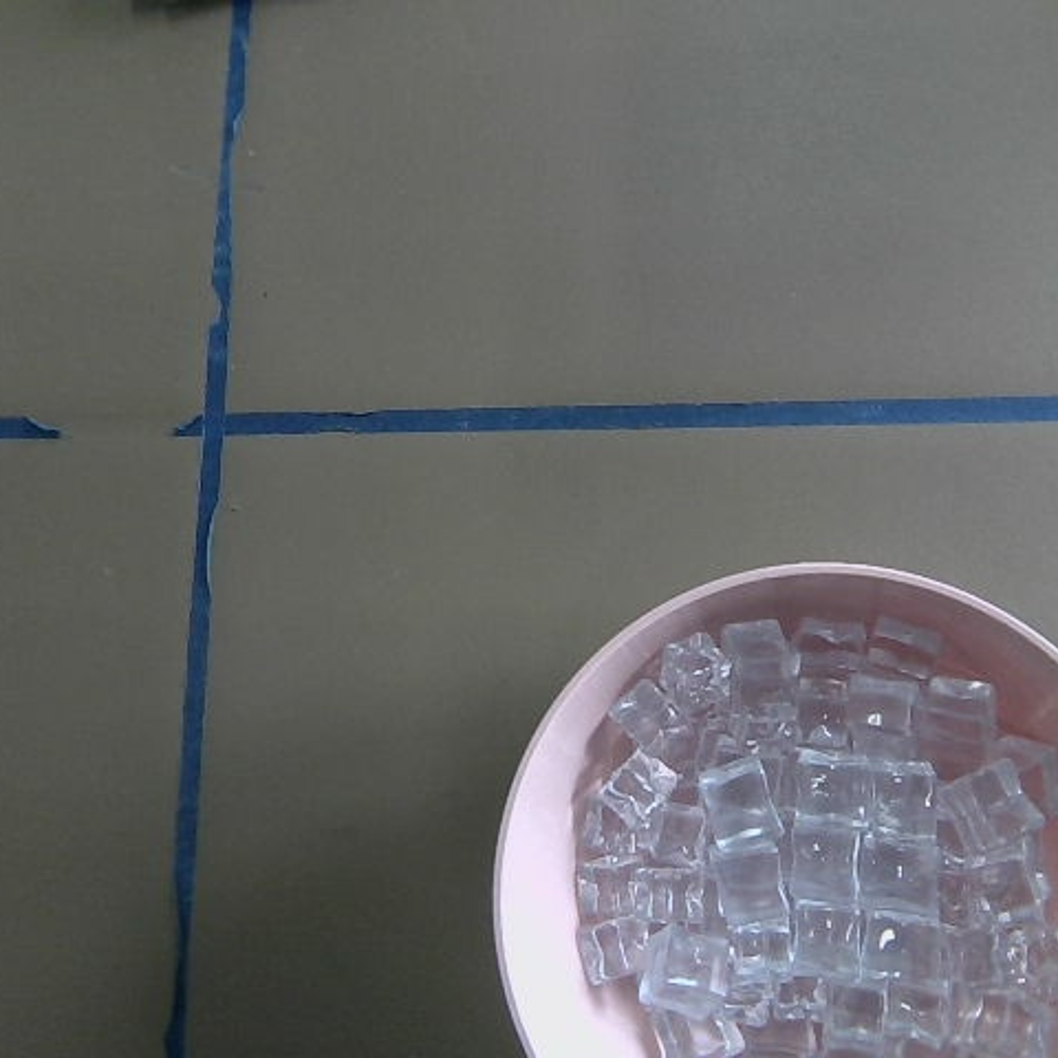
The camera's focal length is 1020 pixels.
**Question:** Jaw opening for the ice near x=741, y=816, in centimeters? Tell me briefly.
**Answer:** The ice near x=741, y=816 has a width of 2.3 centimeters.

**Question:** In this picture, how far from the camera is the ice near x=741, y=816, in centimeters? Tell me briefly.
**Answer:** The camera sees the ice near x=741, y=816 at a depth of 34.7 centimeters.

